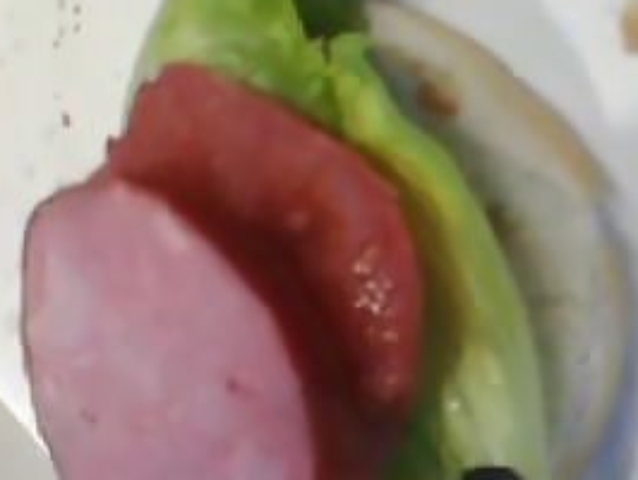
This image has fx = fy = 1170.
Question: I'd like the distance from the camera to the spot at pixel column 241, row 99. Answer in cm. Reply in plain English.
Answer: In this image, the depth of the spot at pixel column 241, row 99 is roughly 15.9 centimetres.

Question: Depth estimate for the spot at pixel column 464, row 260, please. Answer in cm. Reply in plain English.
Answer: The image puts the spot at pixel column 464, row 260 at a depth of 15.4 centimetres.

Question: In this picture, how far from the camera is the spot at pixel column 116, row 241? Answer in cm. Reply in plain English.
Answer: The spot at pixel column 116, row 241 is at a depth of 16.8 centimetres.

